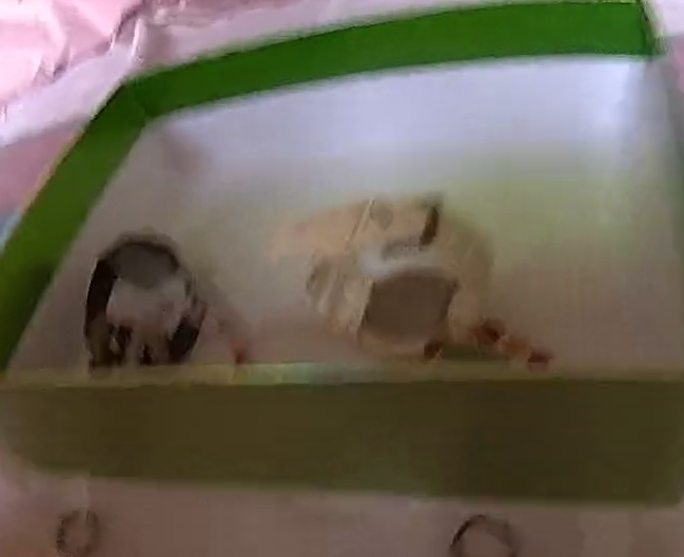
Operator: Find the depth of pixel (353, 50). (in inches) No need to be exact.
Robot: 12
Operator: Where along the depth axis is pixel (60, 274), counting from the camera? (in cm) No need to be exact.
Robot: 30
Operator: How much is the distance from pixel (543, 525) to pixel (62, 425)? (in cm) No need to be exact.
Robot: 17
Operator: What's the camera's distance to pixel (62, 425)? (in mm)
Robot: 219
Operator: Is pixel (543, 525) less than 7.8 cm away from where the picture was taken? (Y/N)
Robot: N
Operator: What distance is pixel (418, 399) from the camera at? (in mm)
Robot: 154
